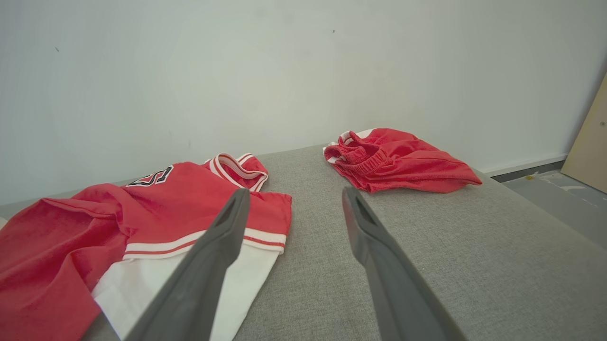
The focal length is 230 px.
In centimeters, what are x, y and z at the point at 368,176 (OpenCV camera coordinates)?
(8.3, -1.5, 29.2)

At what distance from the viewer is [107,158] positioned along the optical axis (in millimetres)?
545

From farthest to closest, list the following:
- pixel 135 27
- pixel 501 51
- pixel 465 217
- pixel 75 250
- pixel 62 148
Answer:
pixel 501 51 > pixel 62 148 > pixel 135 27 > pixel 465 217 > pixel 75 250

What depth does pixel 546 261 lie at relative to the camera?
19.7 cm

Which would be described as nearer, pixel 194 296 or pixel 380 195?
pixel 194 296

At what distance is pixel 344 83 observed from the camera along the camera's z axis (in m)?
0.56

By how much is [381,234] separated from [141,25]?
0.61 meters

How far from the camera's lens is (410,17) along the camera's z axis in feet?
1.71

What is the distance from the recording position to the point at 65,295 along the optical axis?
16.3 centimetres

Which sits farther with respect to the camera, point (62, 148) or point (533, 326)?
point (62, 148)

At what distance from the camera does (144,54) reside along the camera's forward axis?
46.4cm

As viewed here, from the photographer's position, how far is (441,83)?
0.61m

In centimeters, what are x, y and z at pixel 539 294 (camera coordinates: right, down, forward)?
(18.9, 8.5, 17.3)

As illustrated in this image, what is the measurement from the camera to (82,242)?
0.21 m

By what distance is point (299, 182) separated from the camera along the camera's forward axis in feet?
1.09

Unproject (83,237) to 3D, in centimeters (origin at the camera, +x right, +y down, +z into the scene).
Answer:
(-21.4, 4.8, 21.6)

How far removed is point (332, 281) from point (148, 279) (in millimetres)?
168

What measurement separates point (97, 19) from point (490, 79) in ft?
3.11

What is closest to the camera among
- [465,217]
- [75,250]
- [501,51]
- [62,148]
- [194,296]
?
[194,296]

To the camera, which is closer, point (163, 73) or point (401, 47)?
point (163, 73)

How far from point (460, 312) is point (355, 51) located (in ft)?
1.82

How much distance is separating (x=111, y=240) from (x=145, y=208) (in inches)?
1.80

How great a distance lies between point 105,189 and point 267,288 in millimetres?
221
